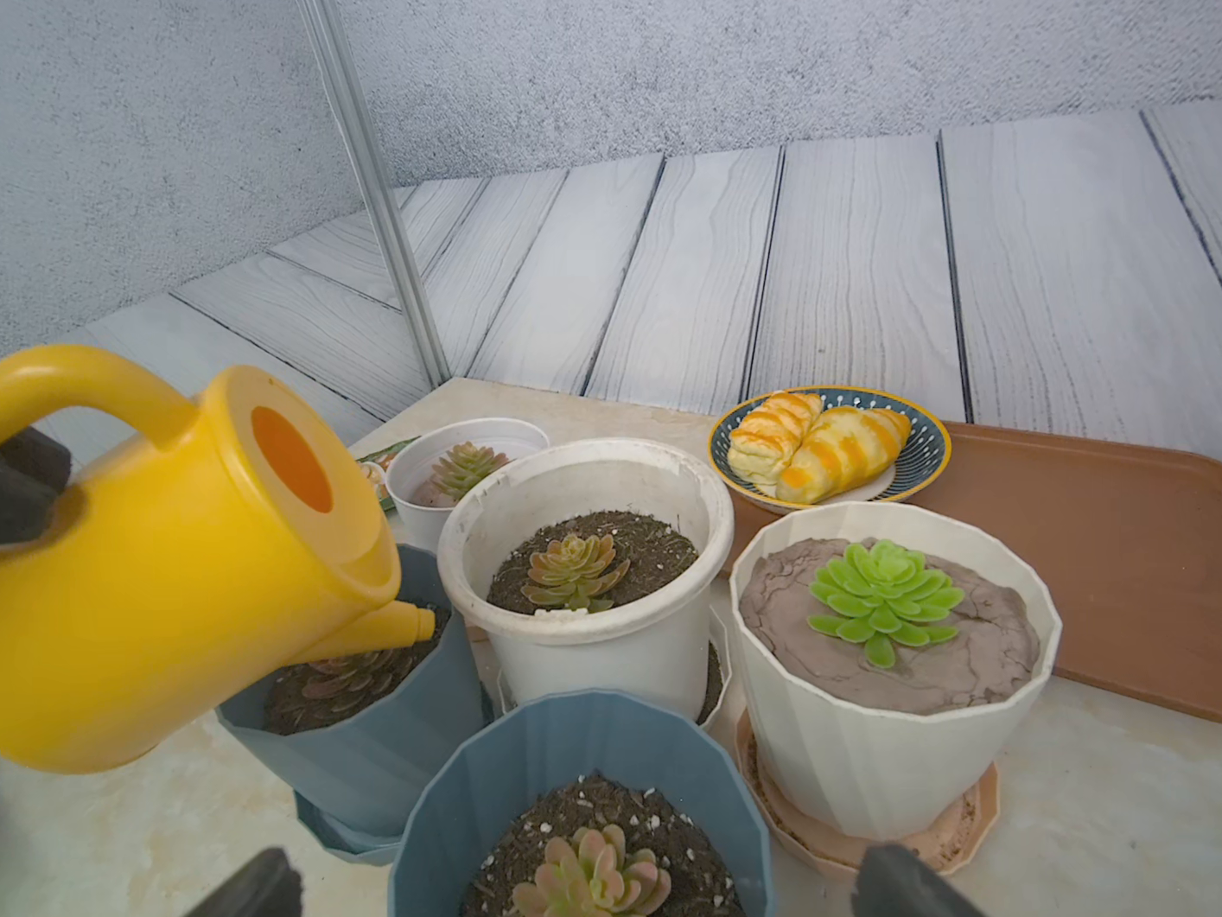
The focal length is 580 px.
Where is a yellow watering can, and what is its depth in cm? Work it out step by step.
Position in the image: (143, 583)
Endpoints: (52, 346), (203, 711)
Span in the image = √((203 - 52)² + (711 - 346)²) = 395 px
True span ≈ 11.6 cm
Distance from the camera = focal length × true span / span in the image = 580 × 11.6 / 395 = 17.0 cm
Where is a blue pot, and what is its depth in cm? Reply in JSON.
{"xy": [359, 743], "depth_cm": 27.7}
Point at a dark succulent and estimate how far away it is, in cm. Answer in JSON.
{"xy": [342, 678], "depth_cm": 31.6}
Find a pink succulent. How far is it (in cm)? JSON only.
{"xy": [588, 907], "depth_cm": 21.8}
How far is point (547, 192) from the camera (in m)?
0.686
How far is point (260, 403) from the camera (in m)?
0.194
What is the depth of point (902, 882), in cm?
8.1
